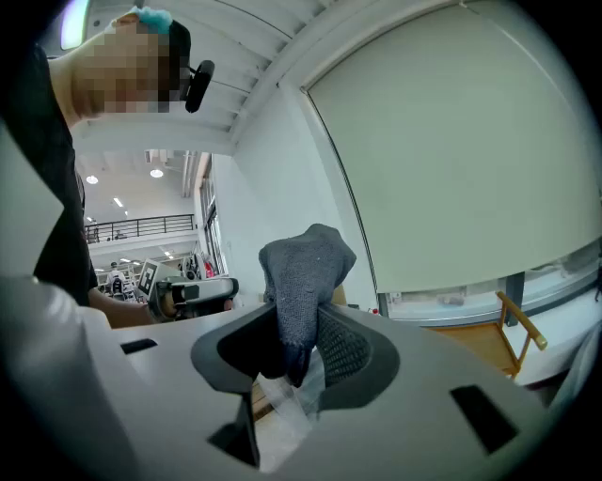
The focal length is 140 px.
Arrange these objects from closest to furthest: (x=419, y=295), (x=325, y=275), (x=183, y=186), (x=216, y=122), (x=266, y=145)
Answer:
(x=325, y=275)
(x=419, y=295)
(x=266, y=145)
(x=216, y=122)
(x=183, y=186)

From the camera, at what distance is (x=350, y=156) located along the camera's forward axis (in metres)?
0.903

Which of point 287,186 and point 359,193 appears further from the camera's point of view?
point 287,186

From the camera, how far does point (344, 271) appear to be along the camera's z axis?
0.111 metres

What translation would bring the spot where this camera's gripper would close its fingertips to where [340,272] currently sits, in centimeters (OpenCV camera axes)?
(4.0, -2.2, 0.3)

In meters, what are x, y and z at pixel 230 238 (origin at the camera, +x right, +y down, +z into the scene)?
(-1.118, 0.049, 2.170)

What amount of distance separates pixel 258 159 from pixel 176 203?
619.4cm

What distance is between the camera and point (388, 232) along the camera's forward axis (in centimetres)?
77.5

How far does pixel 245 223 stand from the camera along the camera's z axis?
1703mm

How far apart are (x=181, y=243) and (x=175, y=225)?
0.835 metres

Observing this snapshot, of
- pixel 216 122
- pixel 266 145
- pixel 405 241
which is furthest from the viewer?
pixel 216 122

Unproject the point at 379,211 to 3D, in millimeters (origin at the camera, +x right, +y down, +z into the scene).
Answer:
(498, -146, 807)

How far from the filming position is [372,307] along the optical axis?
0.792m

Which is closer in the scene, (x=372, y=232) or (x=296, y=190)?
(x=372, y=232)

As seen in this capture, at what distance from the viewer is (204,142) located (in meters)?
1.449

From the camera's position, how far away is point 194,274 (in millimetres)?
1605

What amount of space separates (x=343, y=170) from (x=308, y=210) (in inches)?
15.93

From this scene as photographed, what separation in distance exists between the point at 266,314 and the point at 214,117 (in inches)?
90.78

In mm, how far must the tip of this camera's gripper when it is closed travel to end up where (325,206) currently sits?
787

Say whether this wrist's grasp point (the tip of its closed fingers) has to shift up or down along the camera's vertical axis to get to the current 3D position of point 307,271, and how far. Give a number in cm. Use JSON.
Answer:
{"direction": "up", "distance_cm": 2.5}

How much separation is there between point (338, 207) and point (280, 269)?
751 mm

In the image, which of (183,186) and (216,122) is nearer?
(216,122)

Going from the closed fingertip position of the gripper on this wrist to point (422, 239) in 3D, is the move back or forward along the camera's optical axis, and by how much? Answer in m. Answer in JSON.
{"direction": "forward", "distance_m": 0.527}

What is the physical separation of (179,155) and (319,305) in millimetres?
7013

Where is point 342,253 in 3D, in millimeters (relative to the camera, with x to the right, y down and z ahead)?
(36, 15, 113)

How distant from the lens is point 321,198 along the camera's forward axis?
86.0cm

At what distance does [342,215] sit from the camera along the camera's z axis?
2.640 ft
